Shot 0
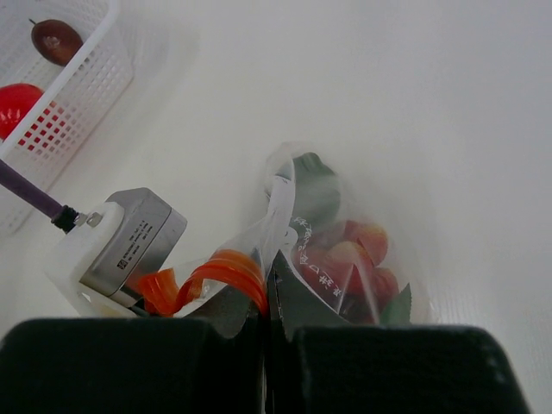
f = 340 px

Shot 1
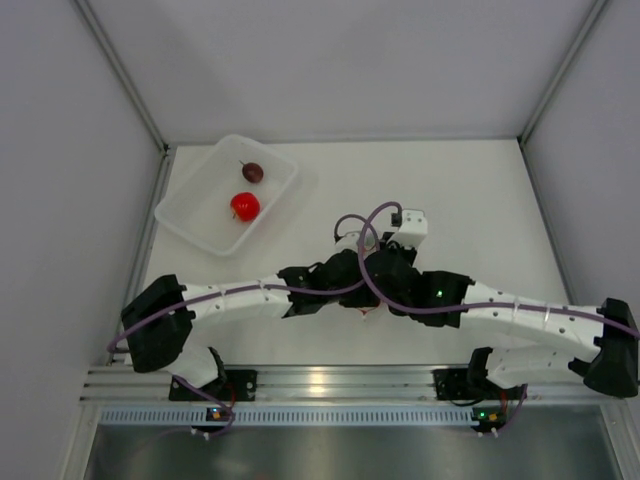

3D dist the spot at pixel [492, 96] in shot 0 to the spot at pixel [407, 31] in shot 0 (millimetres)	131
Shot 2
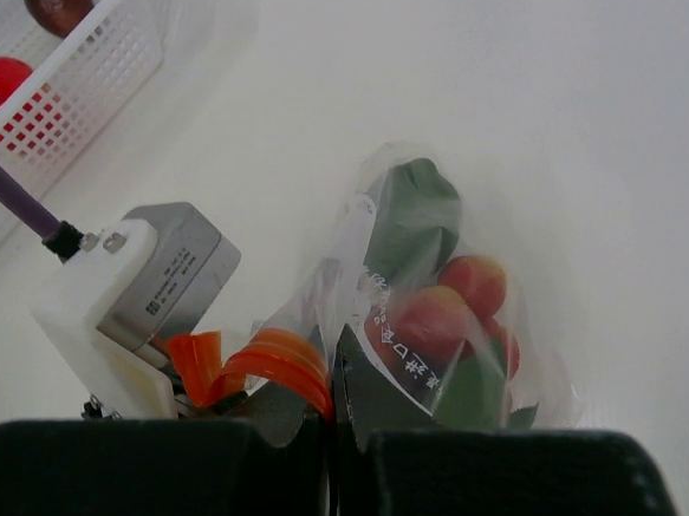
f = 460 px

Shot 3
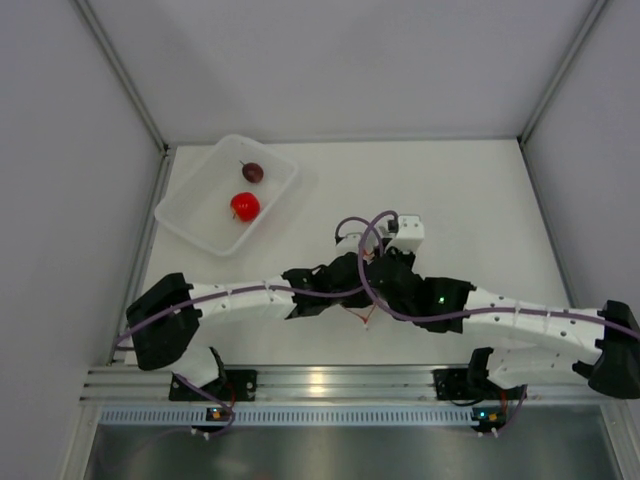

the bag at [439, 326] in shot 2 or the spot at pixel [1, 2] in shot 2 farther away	spot at pixel [1, 2] in shot 2
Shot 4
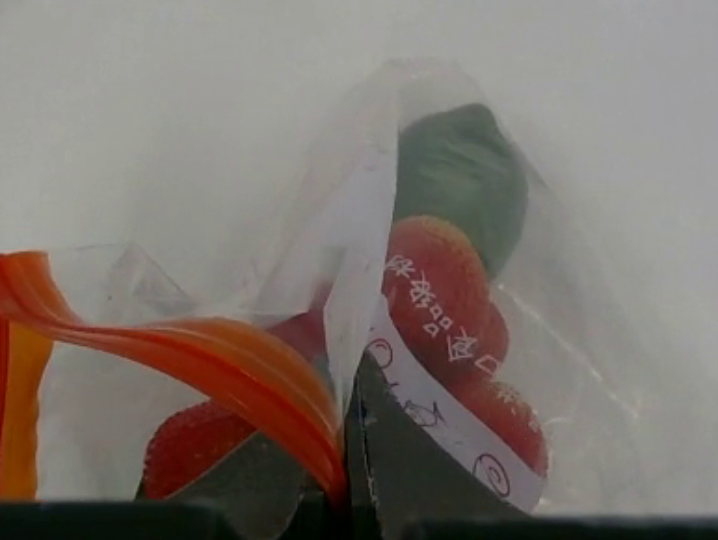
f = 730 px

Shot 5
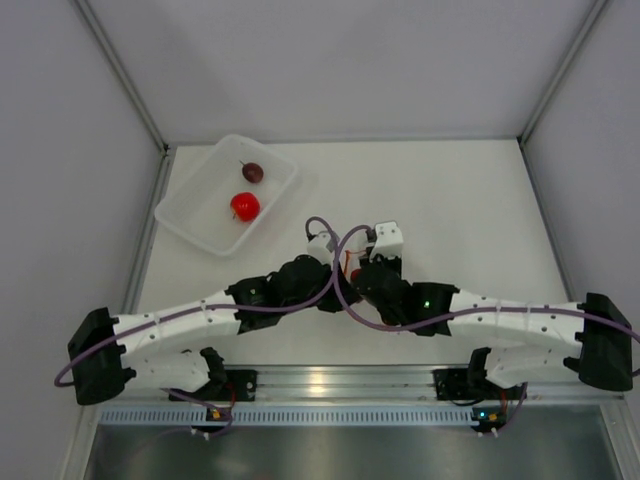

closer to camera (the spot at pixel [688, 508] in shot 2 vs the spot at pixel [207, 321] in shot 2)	spot at pixel [688, 508] in shot 2
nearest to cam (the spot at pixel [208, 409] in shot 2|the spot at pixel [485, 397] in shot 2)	spot at pixel [208, 409] in shot 2
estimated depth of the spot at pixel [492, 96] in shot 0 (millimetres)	367
